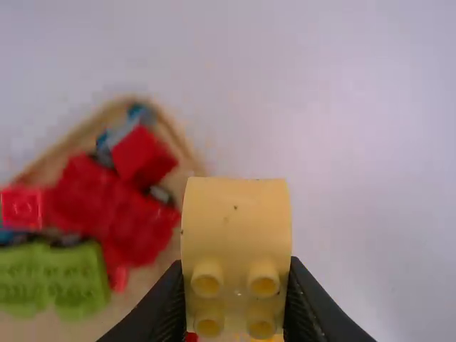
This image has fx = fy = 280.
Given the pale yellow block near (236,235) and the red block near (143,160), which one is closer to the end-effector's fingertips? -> The pale yellow block
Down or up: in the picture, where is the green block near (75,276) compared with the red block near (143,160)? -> Down
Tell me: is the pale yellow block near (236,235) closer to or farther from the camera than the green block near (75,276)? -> Closer
